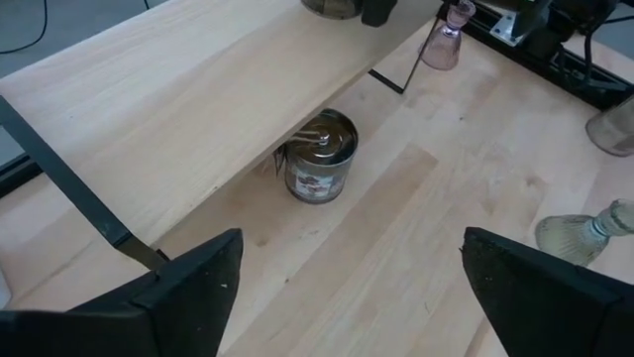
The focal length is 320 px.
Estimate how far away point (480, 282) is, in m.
0.09
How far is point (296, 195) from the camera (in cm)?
38.8
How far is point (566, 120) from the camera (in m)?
0.51
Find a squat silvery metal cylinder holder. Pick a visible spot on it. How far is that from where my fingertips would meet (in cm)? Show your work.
Where the fingertips would meet: at (349, 238), depth ~ 11.0 cm
Squat silvery metal cylinder holder: at (322, 145), depth ~ 33.0 cm
Ahead = object depth - fingertip depth = 33.0 - 11.0 = 22.0 cm
Right of the fingertips ~ -0.7 cm
Down from the fingertips ~ -5.7 cm
Distance = sqrt(ahead**2 + right**2 + down**2) = sqrt(22.0**2 + (-0.7)**2 + (-5.7)**2) = 22.7 cm
